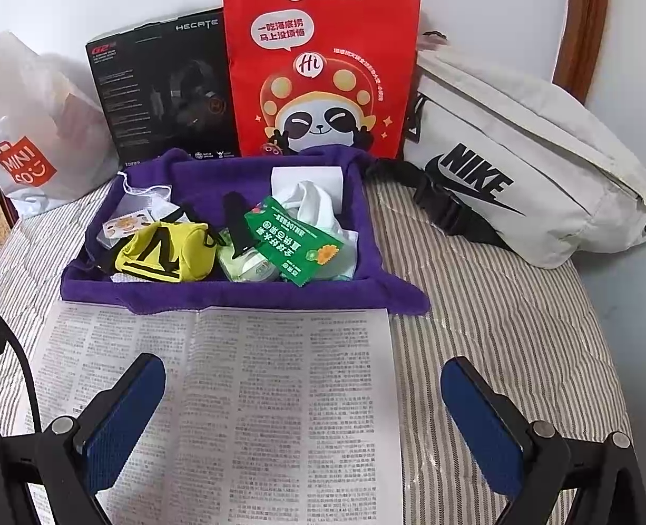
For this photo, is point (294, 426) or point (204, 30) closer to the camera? point (294, 426)
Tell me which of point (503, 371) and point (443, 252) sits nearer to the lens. point (503, 371)
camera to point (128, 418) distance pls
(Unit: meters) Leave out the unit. 0.071
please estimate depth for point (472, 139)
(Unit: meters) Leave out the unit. 0.334
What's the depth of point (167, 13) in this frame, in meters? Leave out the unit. 0.334
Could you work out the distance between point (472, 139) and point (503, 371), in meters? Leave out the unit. 0.257
